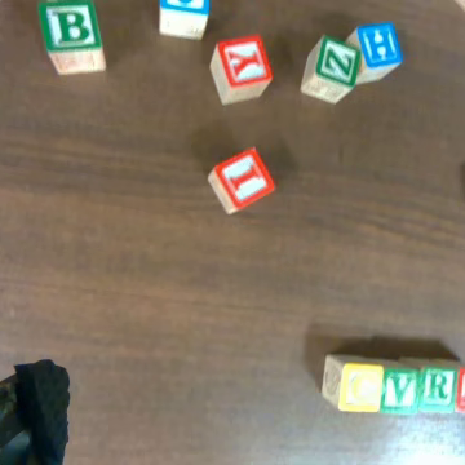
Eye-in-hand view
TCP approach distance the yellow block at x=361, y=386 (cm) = 13.5
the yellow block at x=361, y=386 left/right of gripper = right
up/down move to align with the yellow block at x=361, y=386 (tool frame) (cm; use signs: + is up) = -14.2
